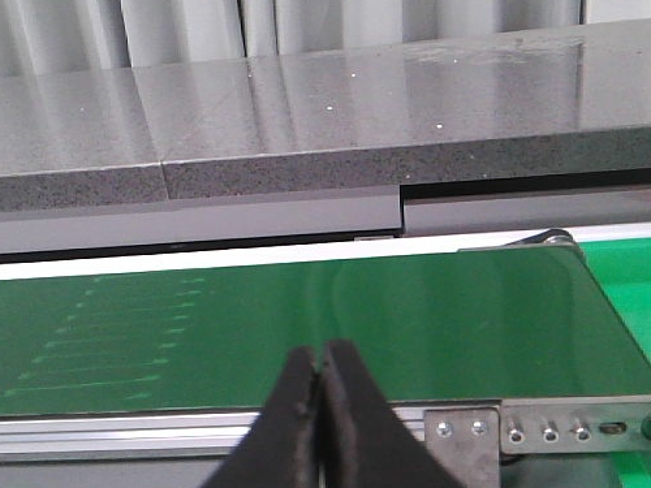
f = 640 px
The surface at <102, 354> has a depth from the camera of 14.2 inches.
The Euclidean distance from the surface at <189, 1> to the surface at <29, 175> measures 25.8 inches.
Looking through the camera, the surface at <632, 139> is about 21.7 inches away.
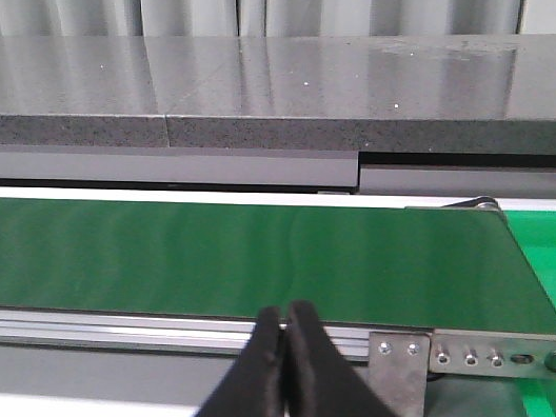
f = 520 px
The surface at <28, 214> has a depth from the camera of 16.9 inches.
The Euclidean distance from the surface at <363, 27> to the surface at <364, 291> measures 36.3 inches.
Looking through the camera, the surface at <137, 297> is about 12.7 inches away.
